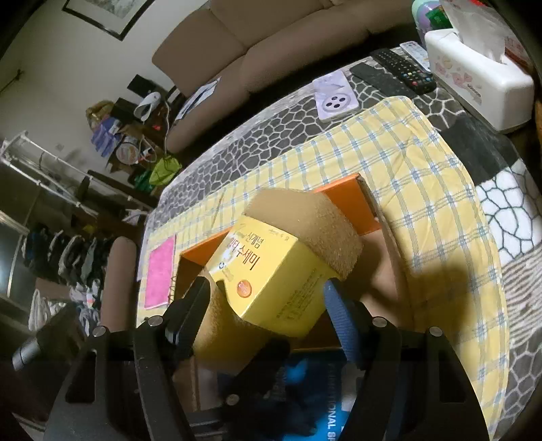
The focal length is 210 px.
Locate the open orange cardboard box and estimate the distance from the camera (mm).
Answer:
(342, 200), 163 mm

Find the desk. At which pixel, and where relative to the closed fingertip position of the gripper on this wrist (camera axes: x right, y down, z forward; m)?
(237, 142), offset (-0.071, -0.236, 0.347)

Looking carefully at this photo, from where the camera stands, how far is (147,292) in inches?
18.98

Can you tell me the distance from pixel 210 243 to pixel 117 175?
6.633 feet

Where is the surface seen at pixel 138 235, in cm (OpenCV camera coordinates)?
(-71.9, 5.9, 101.4)

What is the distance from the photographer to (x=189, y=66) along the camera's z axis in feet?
3.623

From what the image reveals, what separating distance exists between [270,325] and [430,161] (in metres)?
0.243

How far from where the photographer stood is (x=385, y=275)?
0.181 metres

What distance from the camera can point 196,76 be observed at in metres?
1.161

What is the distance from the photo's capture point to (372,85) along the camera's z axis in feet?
0.896

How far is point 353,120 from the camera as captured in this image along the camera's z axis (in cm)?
27.7

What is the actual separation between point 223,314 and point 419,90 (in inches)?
15.15

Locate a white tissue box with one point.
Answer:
[474,78]

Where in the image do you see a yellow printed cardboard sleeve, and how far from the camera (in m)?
[271, 271], 0.102 m

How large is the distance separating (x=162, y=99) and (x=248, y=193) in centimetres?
126.5

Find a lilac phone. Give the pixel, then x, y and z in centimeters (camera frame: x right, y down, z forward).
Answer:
(335, 95), at (12.9, -24.1, 31.8)

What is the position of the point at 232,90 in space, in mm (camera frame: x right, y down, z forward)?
(-155, -627, 815)

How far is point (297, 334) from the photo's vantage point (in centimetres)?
11.3

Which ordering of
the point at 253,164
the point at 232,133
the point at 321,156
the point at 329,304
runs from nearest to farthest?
the point at 329,304
the point at 321,156
the point at 253,164
the point at 232,133

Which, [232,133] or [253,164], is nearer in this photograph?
[253,164]

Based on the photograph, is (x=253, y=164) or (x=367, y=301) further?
(x=253, y=164)

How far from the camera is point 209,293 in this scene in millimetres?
103

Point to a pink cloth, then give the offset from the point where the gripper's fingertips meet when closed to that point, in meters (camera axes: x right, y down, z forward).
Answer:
(159, 271), offset (-0.272, 0.082, 0.342)
